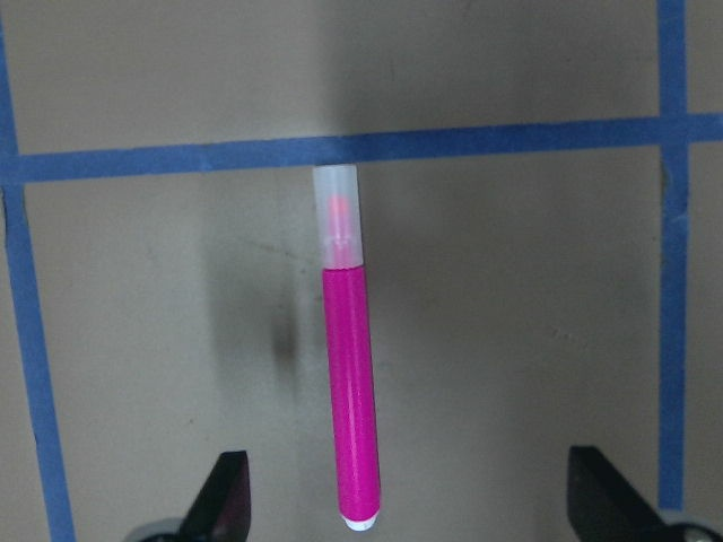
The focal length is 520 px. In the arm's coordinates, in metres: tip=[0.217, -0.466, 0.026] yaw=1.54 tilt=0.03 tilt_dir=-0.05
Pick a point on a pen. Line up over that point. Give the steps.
Pen: pixel (334, 181)
Where the gripper would land: (398, 419)
Gap right in the picture ≈ -0.020 m
Gap up in the picture ≈ 0.084 m
Picture right, in the arm's axes = (cos(yaw), sin(yaw)) = (cos(1.54), sin(1.54)) = (0.031, 1.000)
Picture up, in the arm's axes = (-sin(yaw), cos(yaw)) = (-1.000, 0.031)
Move = gap right · picture right + gap up · picture up = -0.020 · (0.031, 1.000) + 0.084 · (-1.000, 0.031) = (-0.085, -0.017) m
Goal = tip + move = (0.217, -0.466) + (-0.085, -0.017) = (0.132, -0.483) m
Length of the move = √((-0.085)² + (-0.017)²) = 0.087 m
Lined up already (within 0.02 m)? 0.087 ≥ 0.02, so no
